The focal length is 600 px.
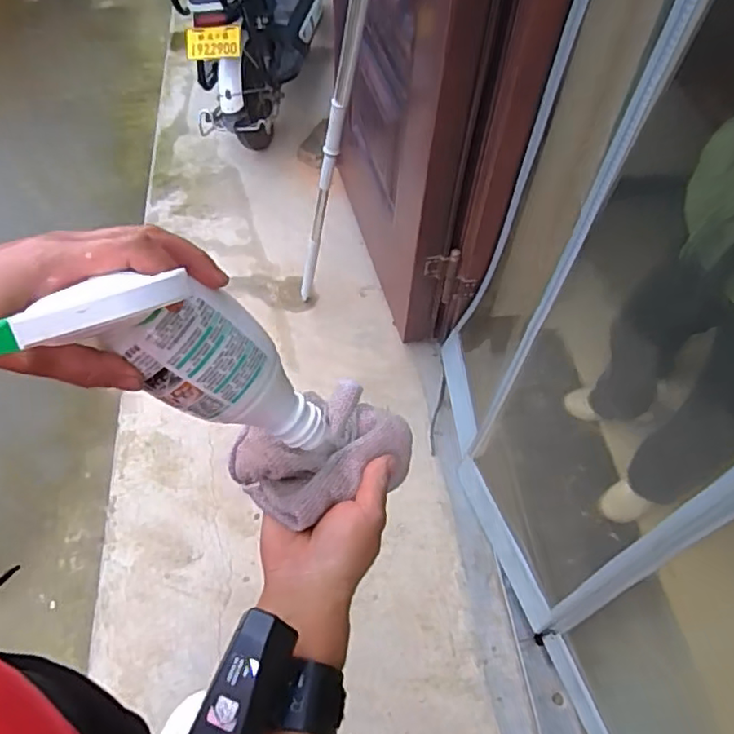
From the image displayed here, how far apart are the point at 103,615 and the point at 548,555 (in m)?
1.02

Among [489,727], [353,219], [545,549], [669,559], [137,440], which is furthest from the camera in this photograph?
[353,219]

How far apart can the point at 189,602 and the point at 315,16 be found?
227.1cm

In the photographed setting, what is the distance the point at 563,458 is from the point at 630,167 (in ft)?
3.52

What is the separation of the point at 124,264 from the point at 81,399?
1516mm

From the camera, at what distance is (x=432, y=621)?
4.323 ft

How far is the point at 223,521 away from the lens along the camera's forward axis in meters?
1.47

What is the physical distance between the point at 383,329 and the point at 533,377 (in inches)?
18.14

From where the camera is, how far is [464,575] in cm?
137.2

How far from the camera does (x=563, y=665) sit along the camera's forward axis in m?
1.21

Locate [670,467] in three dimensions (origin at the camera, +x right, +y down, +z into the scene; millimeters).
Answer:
(692, 230, 1369)

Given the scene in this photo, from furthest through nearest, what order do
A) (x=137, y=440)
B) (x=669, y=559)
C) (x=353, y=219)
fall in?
(x=353, y=219) → (x=137, y=440) → (x=669, y=559)

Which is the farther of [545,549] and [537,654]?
[545,549]

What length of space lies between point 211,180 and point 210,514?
4.364 feet

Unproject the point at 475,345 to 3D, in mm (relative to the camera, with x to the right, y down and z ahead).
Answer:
(302, -60, 1681)

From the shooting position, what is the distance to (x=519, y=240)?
1.39 m

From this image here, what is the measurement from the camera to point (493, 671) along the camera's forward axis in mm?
1237

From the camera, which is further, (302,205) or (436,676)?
(302,205)

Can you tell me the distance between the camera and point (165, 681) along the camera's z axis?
1.26 meters

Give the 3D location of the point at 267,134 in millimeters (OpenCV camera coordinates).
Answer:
(-353, -826, 2139)

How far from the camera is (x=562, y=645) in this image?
1.22 m

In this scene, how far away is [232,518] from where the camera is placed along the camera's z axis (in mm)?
1465

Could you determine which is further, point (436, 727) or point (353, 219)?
point (353, 219)
